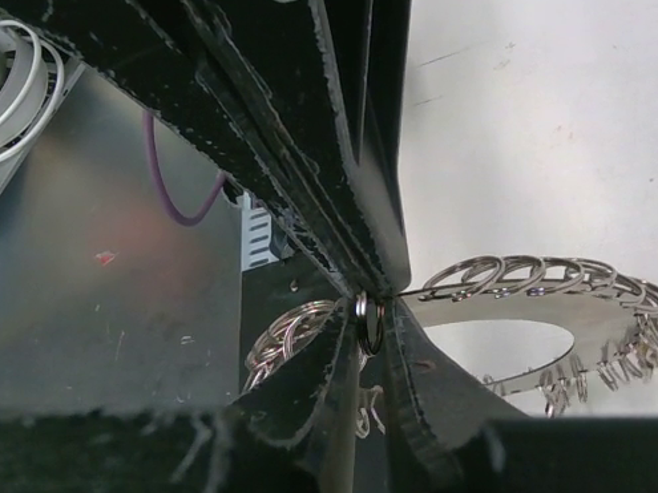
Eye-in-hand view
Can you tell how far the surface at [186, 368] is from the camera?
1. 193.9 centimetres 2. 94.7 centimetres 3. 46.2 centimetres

3

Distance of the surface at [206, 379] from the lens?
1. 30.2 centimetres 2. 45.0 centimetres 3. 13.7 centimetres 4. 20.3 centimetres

2

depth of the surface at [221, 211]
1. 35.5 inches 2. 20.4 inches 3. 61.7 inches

2

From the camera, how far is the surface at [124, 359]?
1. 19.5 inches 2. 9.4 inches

1

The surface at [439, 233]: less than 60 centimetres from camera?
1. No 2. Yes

2

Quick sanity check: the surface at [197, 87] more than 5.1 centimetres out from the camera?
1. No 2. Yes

2

